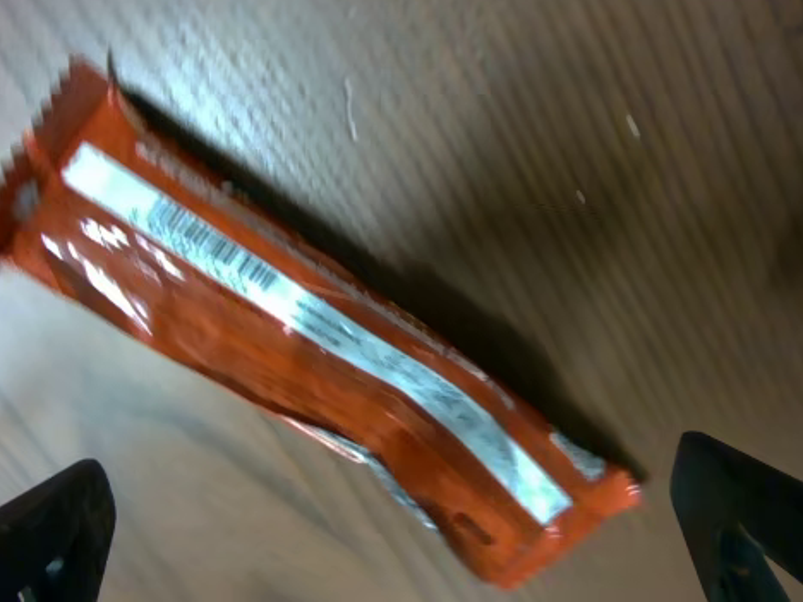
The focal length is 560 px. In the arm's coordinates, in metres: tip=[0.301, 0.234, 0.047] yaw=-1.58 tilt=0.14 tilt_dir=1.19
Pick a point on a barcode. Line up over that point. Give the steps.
Barcode: pixel (184, 232)
Going straight down, the gripper lands at: (399, 375)
Gap right in the picture ≈ -0.048 m
Gap up in the picture ≈ 0.034 m
Picture right, in the arm's axes = (cos(yaw), sin(yaw)) = (cos(-1.58), sin(-1.58)) = (-0.009, -1.000)
Picture up, in the arm's axes = (-sin(yaw), cos(yaw)) = (1.000, -0.009)
Move = gap right · picture right + gap up · picture up = -0.048 · (-0.009, -1.000) + 0.034 · (1.000, -0.009) = (0.034, 0.048) m
New position = tip + move = (0.301, 0.234) + (0.034, 0.048) = (0.335, 0.282) m
Length of the move = √(0.034² + 0.048²) = 0.059 m
Lined up before moving (within 0.02 m)? 0.059 ≥ 0.02, so no
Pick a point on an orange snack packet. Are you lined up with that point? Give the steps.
Orange snack packet: pixel (112, 216)
Going straight down, the gripper lands at: (399, 375)
Gap right in the picture ≈ -0.065 m
Gap up in the picture ≈ 0.036 m
Picture right, in the arm's axes = (cos(yaw), sin(yaw)) = (cos(-1.58), sin(-1.58)) = (-0.009, -1.000)
Picture up, in the arm's axes = (-sin(yaw), cos(yaw)) = (1.000, -0.009)
Move = gap right · picture right + gap up · picture up = -0.065 · (-0.009, -1.000) + 0.036 · (1.000, -0.009) = (0.037, 0.065) m
New position = tip + move = (0.301, 0.234) + (0.037, 0.065) = (0.338, 0.299) m
Length of the move = √(0.037² + 0.065²) = 0.075 m
Lined up (within 0.02 m)? 0.075 ≥ 0.02, so no
